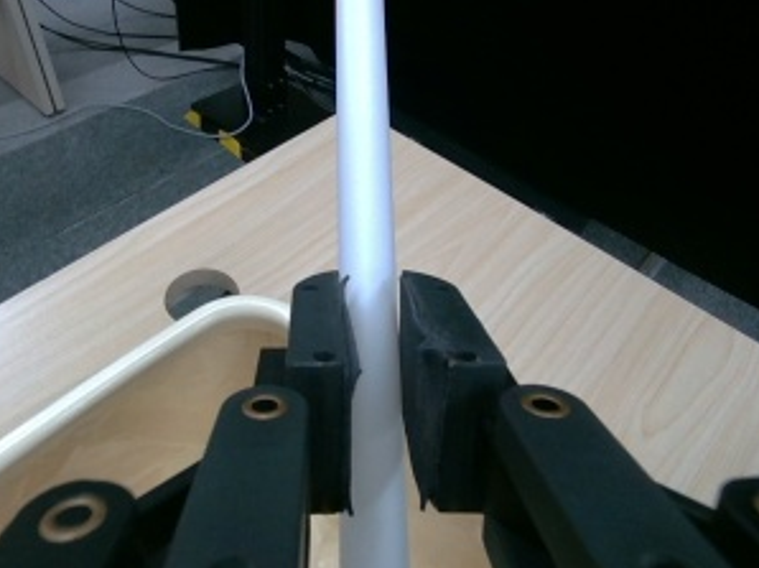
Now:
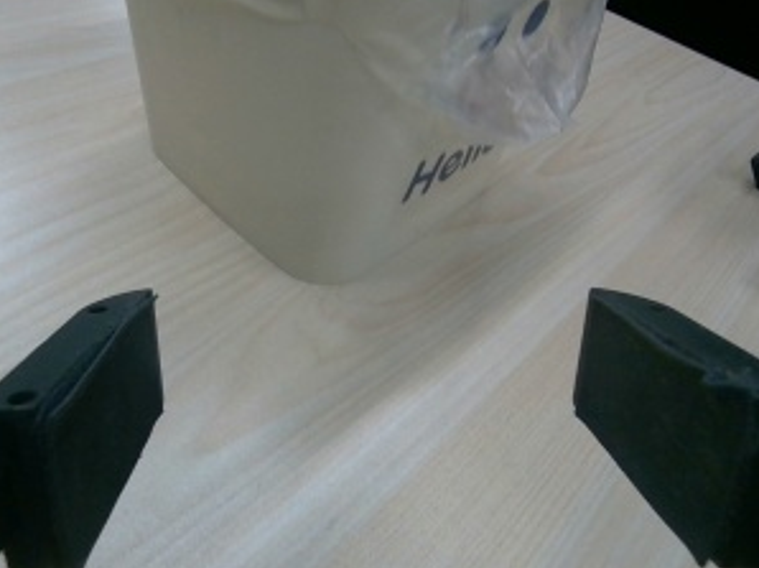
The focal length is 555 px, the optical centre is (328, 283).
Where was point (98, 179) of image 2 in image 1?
out of view
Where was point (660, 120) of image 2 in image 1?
[663, 462]
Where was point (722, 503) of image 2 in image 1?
on the gripper
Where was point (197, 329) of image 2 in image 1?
out of view
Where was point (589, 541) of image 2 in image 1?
out of view
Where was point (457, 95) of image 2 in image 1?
out of view
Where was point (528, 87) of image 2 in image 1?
out of view
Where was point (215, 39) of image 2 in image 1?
out of view
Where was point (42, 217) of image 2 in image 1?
out of view
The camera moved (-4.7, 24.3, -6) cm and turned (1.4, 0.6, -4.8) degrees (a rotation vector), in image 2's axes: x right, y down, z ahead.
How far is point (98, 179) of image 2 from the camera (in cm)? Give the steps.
Match in image 1: out of view, so can't triangulate
Depth by eye ~ 26.2 cm
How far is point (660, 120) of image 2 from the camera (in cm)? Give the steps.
Match in image 1: (663, 462)
Lens distortion: small
With the camera's turn undone = (663, 462) rotated by (-1.4, -0.6, 4.8) degrees = (641, 503)
Shift in y = 503 - 120 = 383 px
Pixels from centre = 503 - 283 = 220 px
Depth = (focal length * move down - pixels from centre * move ahead) / shift = (555 * 24.3 - 220 * (-6)) / 383 = (13486.5 - (-1320)) / 383 = 14806.5 / 383 = 38.7 cm
